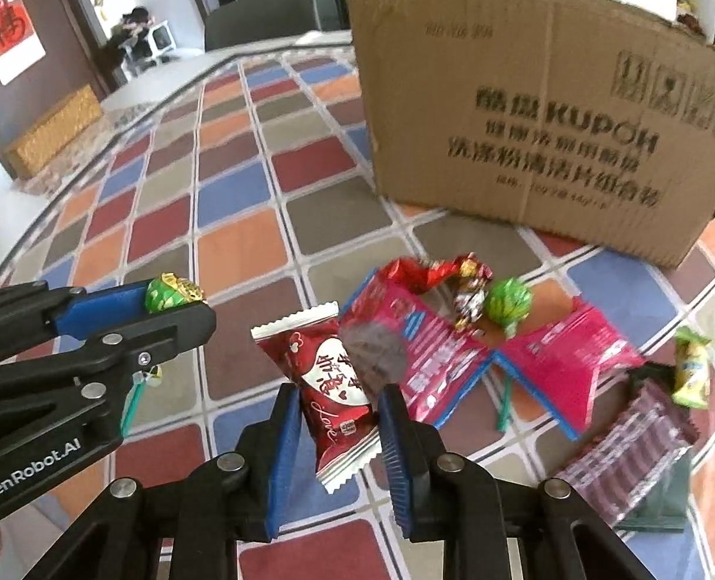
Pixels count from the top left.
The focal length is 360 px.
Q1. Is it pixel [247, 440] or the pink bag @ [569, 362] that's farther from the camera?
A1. pink bag @ [569, 362]

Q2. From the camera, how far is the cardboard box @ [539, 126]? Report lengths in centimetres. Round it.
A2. 16

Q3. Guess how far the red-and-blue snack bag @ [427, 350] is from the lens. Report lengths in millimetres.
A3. 168

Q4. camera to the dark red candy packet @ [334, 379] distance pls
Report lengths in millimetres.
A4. 117

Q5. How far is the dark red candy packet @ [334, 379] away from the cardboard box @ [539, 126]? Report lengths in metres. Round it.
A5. 0.16

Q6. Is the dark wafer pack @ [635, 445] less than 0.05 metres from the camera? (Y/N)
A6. N.

